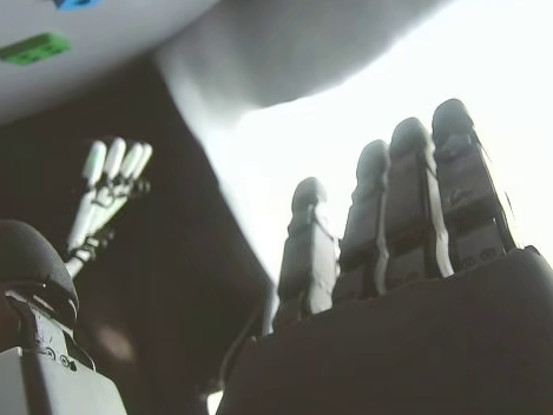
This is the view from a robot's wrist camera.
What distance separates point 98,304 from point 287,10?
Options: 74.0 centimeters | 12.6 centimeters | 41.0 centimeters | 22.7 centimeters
74.0 centimeters
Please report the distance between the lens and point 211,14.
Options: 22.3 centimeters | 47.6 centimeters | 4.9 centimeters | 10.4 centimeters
47.6 centimeters
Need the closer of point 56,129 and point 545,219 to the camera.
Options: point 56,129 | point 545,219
point 545,219
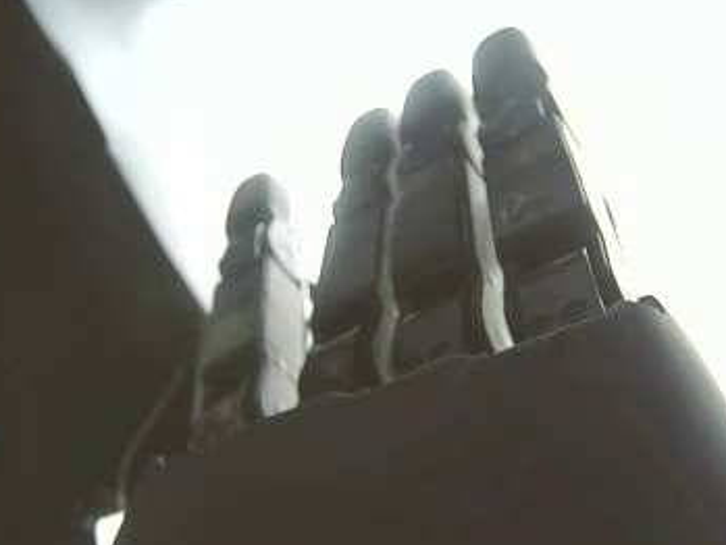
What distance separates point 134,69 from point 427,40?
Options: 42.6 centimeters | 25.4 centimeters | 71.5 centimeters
25.4 centimeters
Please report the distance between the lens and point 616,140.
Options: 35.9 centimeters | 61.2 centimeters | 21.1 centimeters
35.9 centimeters
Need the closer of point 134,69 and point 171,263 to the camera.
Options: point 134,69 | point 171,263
point 134,69
